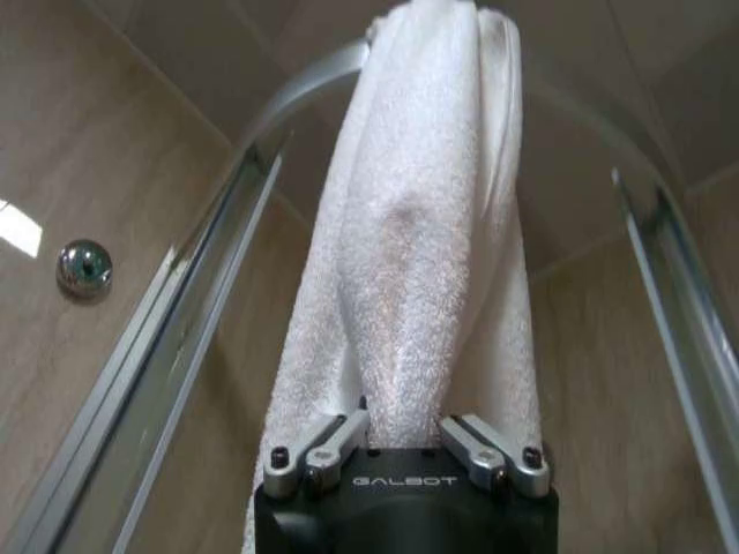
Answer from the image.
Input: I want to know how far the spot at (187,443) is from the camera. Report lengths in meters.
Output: approx. 0.78 m
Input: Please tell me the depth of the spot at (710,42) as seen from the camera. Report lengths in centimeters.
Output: approx. 75 cm
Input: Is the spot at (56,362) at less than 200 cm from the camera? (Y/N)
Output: Y
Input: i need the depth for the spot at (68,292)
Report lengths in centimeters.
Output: approx. 73 cm
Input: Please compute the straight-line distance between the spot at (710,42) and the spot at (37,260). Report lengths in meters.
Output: approx. 1.36 m
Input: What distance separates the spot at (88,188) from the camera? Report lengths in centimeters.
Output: approx. 80 cm
